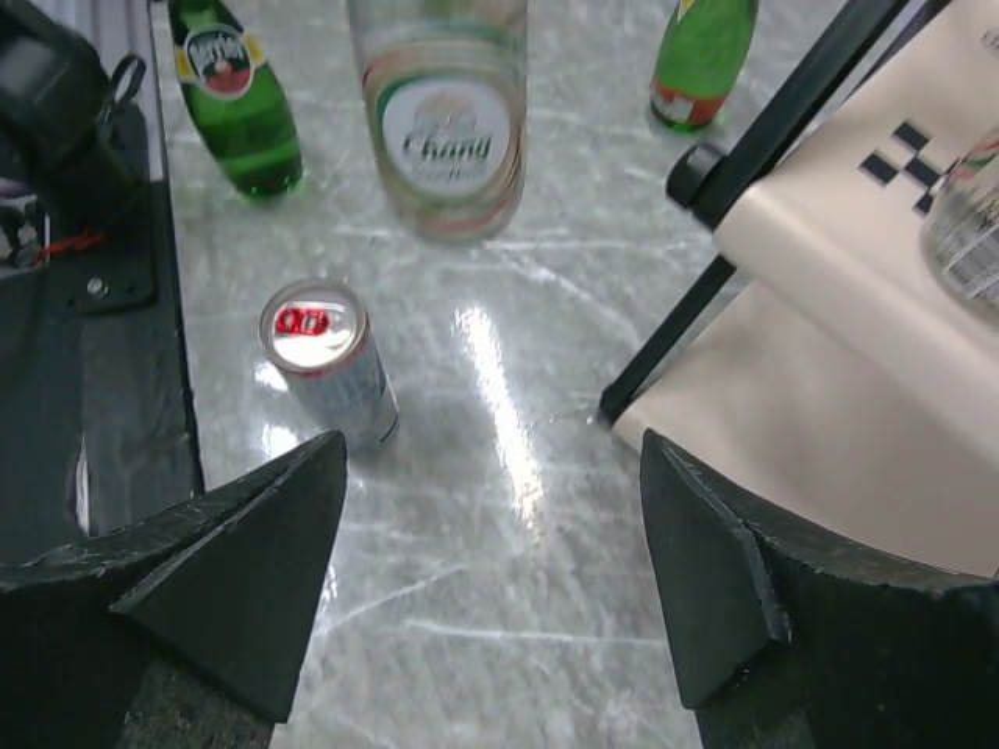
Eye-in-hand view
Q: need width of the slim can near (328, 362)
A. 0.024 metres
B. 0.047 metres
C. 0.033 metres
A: B. 0.047 metres
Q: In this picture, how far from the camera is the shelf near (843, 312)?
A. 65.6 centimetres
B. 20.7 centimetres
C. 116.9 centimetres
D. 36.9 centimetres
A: B. 20.7 centimetres
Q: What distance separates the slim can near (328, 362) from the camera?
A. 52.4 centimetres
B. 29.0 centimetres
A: B. 29.0 centimetres
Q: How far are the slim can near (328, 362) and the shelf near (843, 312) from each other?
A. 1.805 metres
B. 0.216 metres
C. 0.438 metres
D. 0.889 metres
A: B. 0.216 metres
